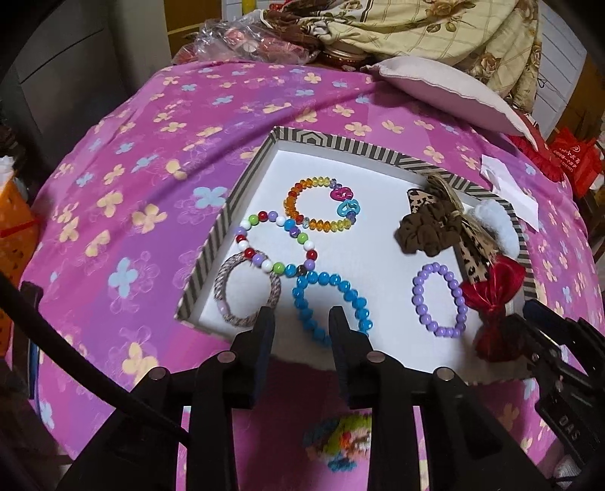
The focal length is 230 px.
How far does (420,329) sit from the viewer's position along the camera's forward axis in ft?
0.575

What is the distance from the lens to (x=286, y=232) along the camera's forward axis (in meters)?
0.212

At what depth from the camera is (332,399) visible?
148mm

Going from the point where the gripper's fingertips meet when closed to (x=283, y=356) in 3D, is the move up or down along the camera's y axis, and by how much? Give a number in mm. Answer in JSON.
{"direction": "down", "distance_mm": 42}

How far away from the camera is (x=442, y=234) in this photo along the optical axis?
0.201 m

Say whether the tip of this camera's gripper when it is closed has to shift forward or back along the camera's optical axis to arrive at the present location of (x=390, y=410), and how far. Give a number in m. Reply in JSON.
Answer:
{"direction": "back", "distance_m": 0.080}

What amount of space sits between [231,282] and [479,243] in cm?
23.3

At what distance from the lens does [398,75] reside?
0.288 metres

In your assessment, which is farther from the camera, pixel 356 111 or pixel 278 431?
pixel 356 111

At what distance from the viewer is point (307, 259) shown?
0.647 feet

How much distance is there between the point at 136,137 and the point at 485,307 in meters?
0.554

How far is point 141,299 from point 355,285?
192 millimetres

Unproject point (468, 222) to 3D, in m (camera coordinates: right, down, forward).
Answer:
(0.170, -0.032, 0.194)

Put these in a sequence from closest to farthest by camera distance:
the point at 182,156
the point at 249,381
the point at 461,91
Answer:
1. the point at 249,381
2. the point at 182,156
3. the point at 461,91

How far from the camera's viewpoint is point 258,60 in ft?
1.690

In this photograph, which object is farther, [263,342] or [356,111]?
[356,111]

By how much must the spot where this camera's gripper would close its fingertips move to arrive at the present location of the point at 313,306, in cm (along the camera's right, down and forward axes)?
(0.8, 0.7, 5.0)

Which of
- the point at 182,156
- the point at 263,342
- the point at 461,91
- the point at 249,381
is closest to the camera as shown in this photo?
the point at 249,381

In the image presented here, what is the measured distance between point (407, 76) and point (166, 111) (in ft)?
1.479

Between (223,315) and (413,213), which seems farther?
(413,213)

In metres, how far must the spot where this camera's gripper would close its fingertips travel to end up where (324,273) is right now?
0.062

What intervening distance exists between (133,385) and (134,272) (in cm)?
10.8

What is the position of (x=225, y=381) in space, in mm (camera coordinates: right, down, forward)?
(-25, 40, 62)

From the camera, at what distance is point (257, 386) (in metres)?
0.064

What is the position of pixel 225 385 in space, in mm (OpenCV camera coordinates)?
(-24, 41, 61)

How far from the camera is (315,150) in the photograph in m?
0.258

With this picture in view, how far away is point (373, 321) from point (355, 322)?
0.015m
